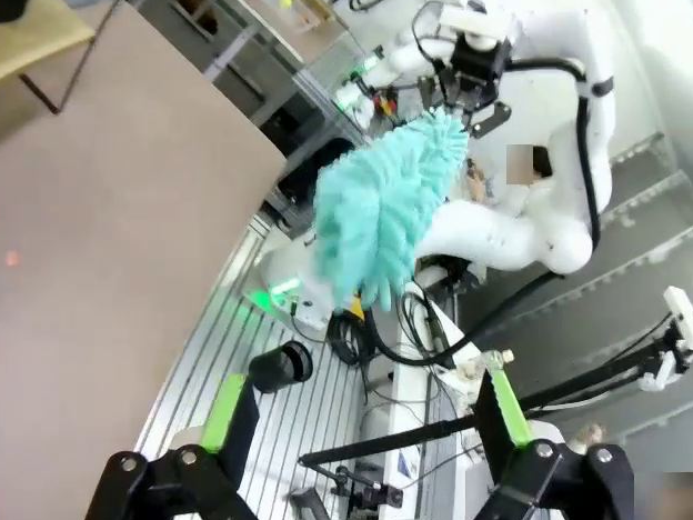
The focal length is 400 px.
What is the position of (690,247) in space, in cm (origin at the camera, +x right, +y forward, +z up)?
(226.9, 195.8, 9.1)

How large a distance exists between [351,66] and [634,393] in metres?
2.63

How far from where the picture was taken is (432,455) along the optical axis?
87.6cm

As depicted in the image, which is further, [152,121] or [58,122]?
[152,121]

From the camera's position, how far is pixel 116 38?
25.11 inches

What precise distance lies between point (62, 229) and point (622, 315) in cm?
282.9

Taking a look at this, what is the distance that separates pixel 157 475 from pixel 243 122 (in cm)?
87.7

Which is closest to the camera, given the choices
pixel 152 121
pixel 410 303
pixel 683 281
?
pixel 152 121

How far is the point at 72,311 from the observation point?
409mm

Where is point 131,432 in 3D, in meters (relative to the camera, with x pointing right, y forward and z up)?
(-0.255, 0.401, -0.205)

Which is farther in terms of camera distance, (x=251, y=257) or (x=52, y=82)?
(x=251, y=257)

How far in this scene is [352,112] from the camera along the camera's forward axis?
1.75 meters

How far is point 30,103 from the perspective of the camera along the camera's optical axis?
44.4cm

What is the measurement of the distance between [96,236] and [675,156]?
371.5 centimetres

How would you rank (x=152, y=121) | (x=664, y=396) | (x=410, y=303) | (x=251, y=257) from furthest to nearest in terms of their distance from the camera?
(x=664, y=396), (x=410, y=303), (x=251, y=257), (x=152, y=121)

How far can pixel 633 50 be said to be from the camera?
2351 mm

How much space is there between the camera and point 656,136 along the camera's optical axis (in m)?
2.65

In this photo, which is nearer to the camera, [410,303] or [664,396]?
[410,303]

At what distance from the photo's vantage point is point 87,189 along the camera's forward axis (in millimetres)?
489

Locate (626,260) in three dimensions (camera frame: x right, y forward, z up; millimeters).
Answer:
(1966, 2347, 1)

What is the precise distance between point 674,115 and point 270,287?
3511 millimetres

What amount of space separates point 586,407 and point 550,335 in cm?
59.4

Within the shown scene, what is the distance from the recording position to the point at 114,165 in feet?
1.78
